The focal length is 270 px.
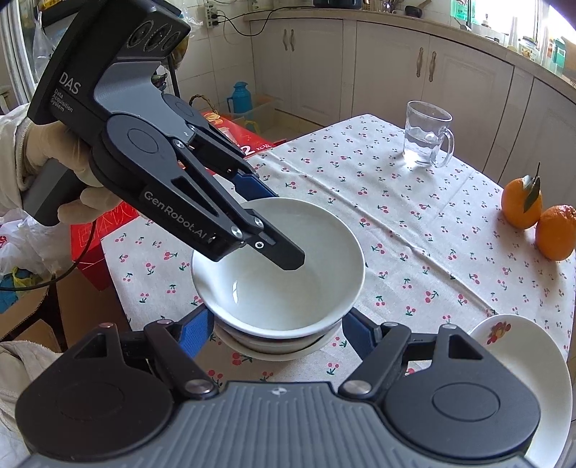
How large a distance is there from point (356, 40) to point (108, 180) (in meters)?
1.349

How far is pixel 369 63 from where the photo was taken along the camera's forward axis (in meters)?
0.990

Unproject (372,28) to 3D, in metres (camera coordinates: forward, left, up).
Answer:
(0.843, -0.413, 0.978)

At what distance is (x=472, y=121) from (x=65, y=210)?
1.224 meters

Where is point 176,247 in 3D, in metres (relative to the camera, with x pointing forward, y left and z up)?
(0.301, 0.122, 0.000)

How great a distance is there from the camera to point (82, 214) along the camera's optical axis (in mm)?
146

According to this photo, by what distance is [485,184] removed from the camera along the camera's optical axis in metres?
0.367

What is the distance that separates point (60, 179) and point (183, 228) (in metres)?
0.116

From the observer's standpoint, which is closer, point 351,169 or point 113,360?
point 113,360

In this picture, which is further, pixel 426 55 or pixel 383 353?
pixel 426 55

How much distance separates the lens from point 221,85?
4.975 ft

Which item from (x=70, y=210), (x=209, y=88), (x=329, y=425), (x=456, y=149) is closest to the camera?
(x=329, y=425)

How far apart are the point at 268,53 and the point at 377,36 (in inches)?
31.73

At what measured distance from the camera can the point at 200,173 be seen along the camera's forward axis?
12.0 centimetres

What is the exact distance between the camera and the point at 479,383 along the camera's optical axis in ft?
0.151

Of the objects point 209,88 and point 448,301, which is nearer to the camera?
point 448,301

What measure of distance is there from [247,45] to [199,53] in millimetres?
339

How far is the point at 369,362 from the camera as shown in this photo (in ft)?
0.218

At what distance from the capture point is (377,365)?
0.064m

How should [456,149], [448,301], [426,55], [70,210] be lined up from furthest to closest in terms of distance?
[456,149] > [426,55] > [448,301] > [70,210]

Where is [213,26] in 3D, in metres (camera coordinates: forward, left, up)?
(1.182, 0.401, 1.345)

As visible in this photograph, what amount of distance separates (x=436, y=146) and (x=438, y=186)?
2.78 inches

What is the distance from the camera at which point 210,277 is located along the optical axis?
0.142m
